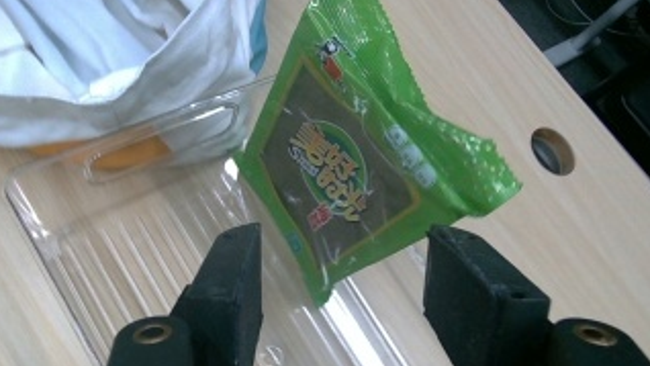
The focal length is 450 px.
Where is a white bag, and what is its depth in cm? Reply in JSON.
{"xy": [15, 64], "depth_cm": 23.7}
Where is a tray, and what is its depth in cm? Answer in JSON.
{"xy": [123, 223], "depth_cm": 26.9}
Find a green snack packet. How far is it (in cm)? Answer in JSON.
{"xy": [362, 170], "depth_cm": 20.7}
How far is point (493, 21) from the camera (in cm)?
44.0
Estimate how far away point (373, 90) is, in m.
0.179
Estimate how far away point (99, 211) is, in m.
0.267
